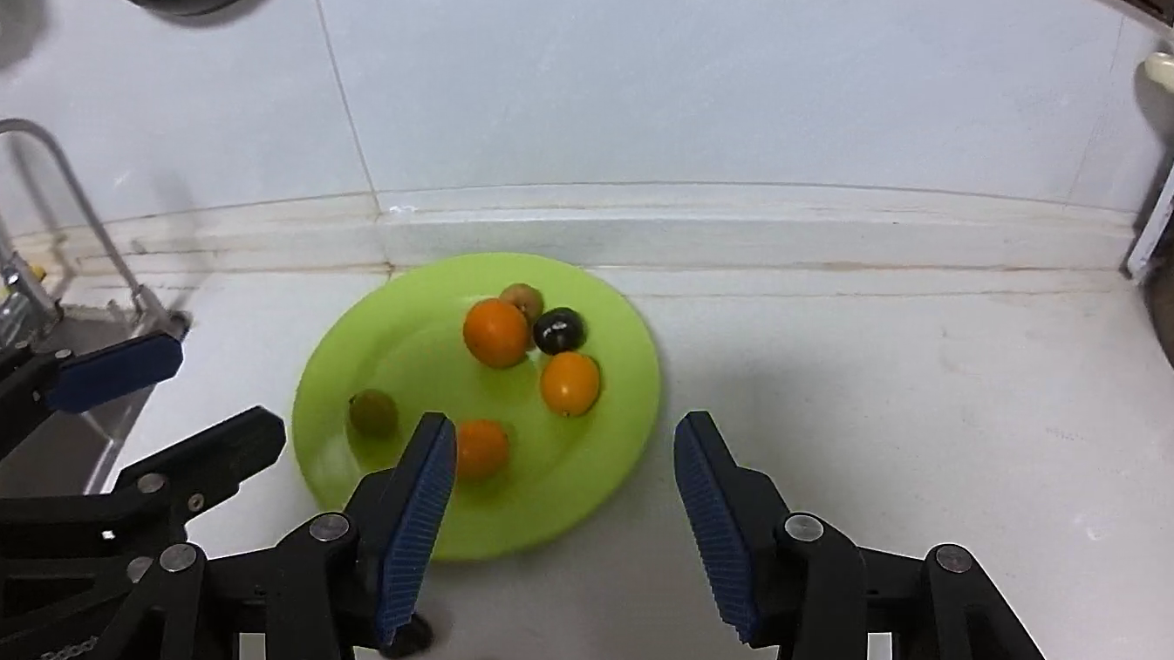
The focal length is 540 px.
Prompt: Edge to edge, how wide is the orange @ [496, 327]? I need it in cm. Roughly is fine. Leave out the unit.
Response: 4

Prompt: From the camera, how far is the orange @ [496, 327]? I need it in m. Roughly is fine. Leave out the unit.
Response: 0.30

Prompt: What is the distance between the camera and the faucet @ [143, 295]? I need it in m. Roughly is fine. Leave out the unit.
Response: 0.36

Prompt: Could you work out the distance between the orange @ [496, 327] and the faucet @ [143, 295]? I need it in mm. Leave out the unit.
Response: 327

